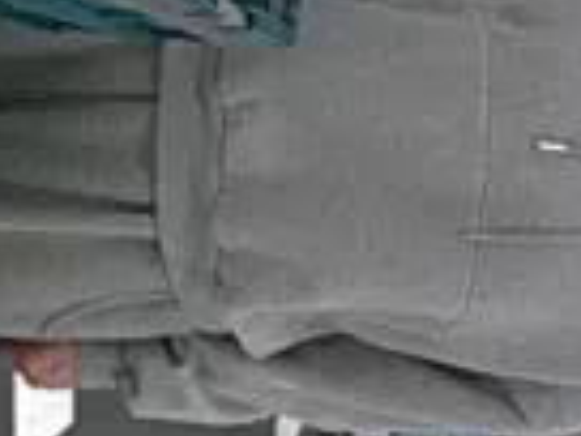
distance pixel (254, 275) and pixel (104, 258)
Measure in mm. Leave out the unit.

124

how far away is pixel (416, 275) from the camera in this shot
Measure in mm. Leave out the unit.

706

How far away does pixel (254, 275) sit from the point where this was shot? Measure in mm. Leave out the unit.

718

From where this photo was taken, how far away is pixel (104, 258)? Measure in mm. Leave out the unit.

751

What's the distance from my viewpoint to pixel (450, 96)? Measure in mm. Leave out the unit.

710

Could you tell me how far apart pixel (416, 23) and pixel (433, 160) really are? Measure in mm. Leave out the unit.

108

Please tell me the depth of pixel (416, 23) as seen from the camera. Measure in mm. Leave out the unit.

715

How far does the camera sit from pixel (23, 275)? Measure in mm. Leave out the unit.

766

